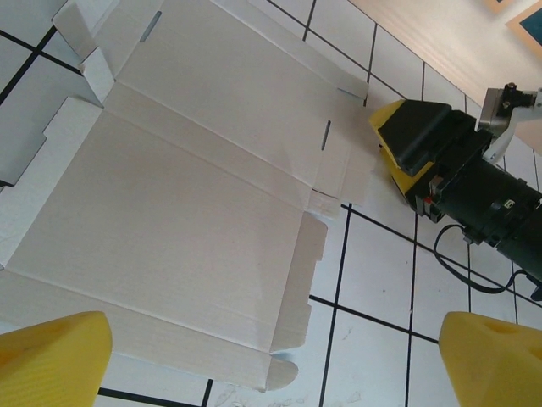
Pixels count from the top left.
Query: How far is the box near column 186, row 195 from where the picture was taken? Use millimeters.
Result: Approx. 267 millimeters
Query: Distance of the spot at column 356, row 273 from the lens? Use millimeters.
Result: Approx. 331 millimeters
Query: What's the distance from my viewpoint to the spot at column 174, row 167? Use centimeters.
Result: Approx. 27 centimeters
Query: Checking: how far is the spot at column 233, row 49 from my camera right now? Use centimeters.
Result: Approx. 33 centimeters
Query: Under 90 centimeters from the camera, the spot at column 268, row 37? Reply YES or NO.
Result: YES
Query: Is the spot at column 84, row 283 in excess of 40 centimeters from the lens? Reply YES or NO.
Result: NO
